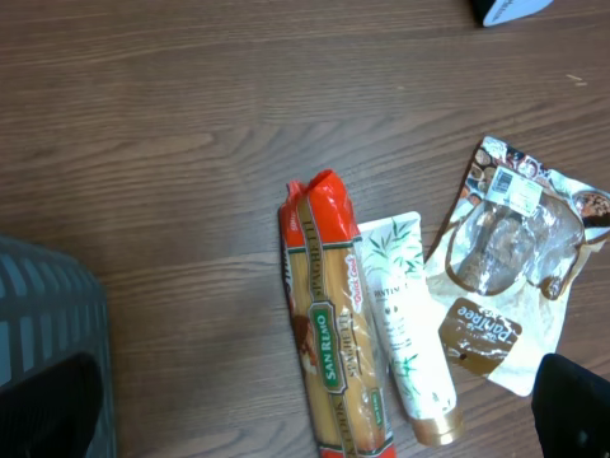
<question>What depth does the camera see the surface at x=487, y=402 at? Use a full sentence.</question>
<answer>The surface at x=487, y=402 lies at roughly 41.3 cm from the camera.</answer>
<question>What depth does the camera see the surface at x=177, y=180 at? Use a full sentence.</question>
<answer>The surface at x=177, y=180 lies at roughly 39.1 cm from the camera.</answer>
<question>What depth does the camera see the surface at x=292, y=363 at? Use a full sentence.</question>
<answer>The surface at x=292, y=363 lies at roughly 39.2 cm from the camera.</answer>
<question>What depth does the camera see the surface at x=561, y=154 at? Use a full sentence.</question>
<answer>The surface at x=561, y=154 lies at roughly 44.7 cm from the camera.</answer>
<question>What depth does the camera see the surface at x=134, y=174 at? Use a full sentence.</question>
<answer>The surface at x=134, y=174 lies at roughly 38.6 cm from the camera.</answer>
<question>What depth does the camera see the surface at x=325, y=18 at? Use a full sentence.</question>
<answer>The surface at x=325, y=18 lies at roughly 42.3 cm from the camera.</answer>
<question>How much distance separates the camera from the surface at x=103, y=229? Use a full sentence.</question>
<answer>Seen from the camera, the surface at x=103, y=229 lies at a depth of 37.9 cm.</answer>
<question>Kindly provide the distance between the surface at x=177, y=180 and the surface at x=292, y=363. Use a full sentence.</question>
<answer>Between the surface at x=177, y=180 and the surface at x=292, y=363, the distance is 20.5 cm.</answer>
